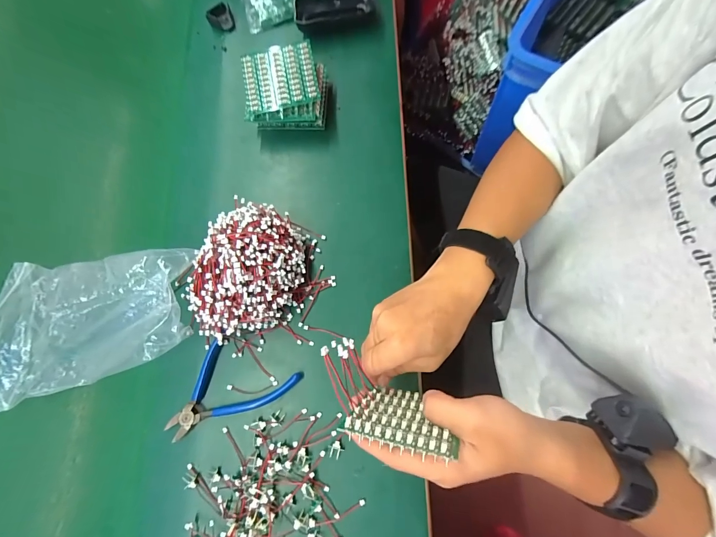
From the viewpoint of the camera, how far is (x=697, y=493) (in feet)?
0.864

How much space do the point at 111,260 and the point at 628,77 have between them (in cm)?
49.3

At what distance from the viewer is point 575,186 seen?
0.310m

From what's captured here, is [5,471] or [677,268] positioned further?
[5,471]

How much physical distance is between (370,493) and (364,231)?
11.13 inches

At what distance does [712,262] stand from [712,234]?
1.8 cm

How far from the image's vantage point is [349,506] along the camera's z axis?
331mm

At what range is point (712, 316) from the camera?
0.202 meters

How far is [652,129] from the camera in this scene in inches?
8.97

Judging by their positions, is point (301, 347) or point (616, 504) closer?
point (616, 504)

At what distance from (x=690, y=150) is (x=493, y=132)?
1.719 feet

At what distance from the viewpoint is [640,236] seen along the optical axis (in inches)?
9.50

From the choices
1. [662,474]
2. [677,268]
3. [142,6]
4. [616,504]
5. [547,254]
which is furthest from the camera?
[142,6]

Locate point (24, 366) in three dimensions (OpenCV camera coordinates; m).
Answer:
(-0.375, 0.111, 0.373)

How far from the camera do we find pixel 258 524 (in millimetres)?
326

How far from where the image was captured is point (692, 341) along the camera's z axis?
0.215 m

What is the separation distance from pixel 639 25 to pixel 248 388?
47.4 centimetres

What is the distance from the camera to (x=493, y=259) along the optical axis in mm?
299

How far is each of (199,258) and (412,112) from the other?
708mm

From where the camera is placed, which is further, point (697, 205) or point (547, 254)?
point (547, 254)

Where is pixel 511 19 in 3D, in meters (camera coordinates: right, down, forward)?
(0.331, -0.537, 0.718)

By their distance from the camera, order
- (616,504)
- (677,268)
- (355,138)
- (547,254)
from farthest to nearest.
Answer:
(355,138), (547,254), (616,504), (677,268)

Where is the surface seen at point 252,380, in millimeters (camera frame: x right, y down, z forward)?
(-117, 123, 367)
